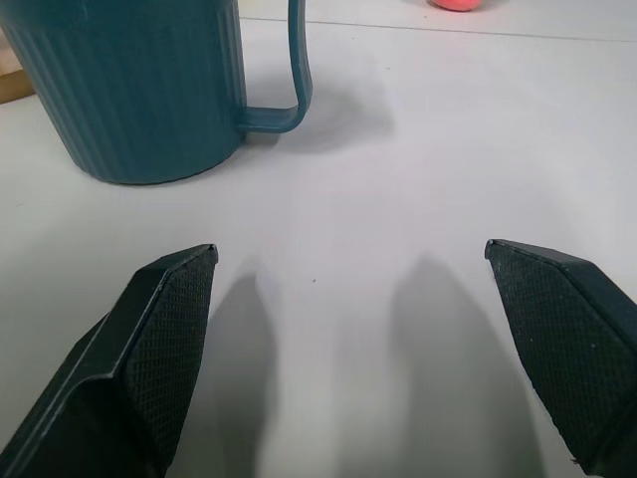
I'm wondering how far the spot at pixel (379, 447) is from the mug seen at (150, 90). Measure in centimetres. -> 12.2 cm.
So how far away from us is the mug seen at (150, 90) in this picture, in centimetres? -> 12.5 cm.
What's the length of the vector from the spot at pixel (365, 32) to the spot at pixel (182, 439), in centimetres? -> 27.3 cm.
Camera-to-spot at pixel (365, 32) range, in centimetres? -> 27.3 cm.
